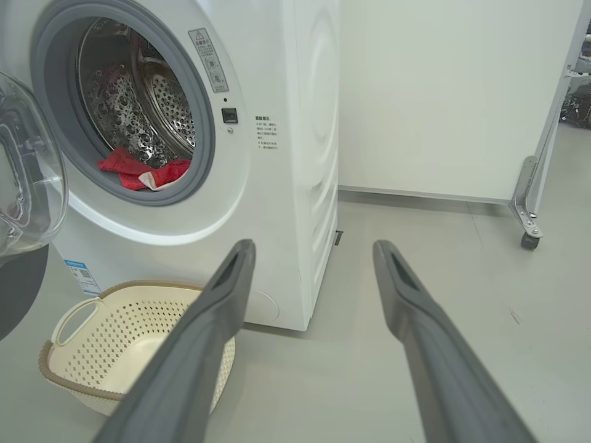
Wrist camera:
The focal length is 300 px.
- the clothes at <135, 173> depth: 59.4 cm
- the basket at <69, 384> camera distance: 41.4 cm
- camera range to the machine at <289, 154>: 43.1 cm
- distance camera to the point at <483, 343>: 61.4 cm
